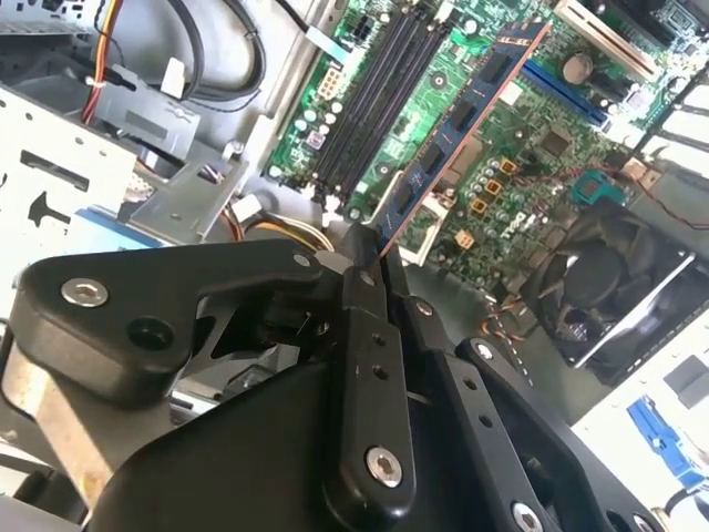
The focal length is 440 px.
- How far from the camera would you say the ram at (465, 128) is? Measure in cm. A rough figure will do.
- The camera depth at the ram at (465, 128) is 13 centimeters.
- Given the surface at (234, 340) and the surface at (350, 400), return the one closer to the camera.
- For the surface at (234, 340) versus the surface at (350, 400), closer to the camera is the surface at (350, 400).
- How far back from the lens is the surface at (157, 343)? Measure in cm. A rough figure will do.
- As far as I can tell, the surface at (157, 343) is 7 centimeters from the camera.
